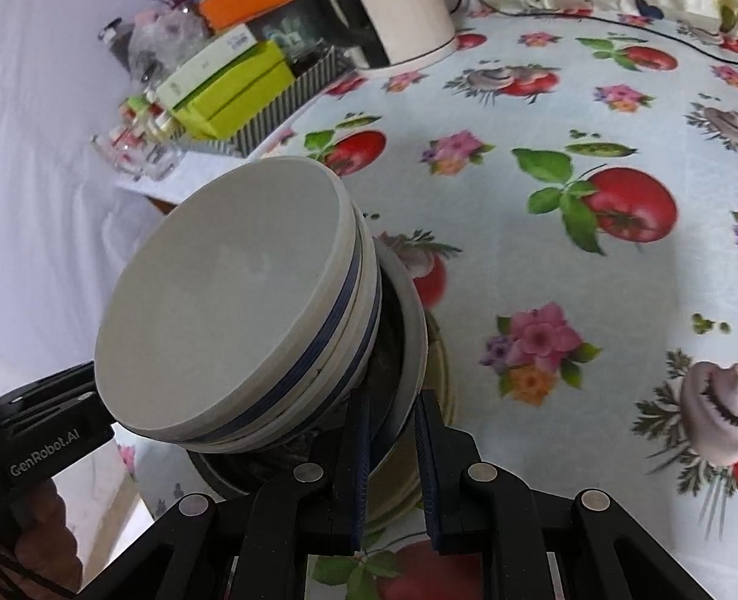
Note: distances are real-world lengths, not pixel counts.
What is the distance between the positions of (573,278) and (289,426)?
0.540ft

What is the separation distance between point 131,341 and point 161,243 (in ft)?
0.159

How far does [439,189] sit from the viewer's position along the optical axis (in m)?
0.260

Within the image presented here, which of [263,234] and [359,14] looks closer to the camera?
[263,234]

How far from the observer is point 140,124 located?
1.796 feet

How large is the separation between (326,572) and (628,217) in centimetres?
26.9

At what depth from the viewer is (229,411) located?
3.53 inches

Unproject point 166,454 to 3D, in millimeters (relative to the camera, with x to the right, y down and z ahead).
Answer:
(-164, 123, 247)

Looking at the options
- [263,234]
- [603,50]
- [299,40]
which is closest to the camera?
[263,234]

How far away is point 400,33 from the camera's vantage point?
13.70 inches

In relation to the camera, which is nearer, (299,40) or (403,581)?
(403,581)

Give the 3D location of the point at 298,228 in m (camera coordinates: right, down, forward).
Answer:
(-0.025, -0.025, 0.128)

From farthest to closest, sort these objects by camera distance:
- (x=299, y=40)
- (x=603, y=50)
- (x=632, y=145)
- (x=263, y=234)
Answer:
(x=299, y=40)
(x=603, y=50)
(x=632, y=145)
(x=263, y=234)

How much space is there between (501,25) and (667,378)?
499mm

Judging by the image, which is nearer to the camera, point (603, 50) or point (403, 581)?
point (403, 581)

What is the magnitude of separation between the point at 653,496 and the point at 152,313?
9.13 inches

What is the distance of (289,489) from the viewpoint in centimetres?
7.1

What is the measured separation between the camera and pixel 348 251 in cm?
10.6

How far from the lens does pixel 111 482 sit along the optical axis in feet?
3.495

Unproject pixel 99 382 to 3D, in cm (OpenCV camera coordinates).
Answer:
(-9.9, 3.0, 10.7)

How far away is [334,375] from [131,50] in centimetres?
89.5

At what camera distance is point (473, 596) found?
4.90 inches

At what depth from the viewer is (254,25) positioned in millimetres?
497
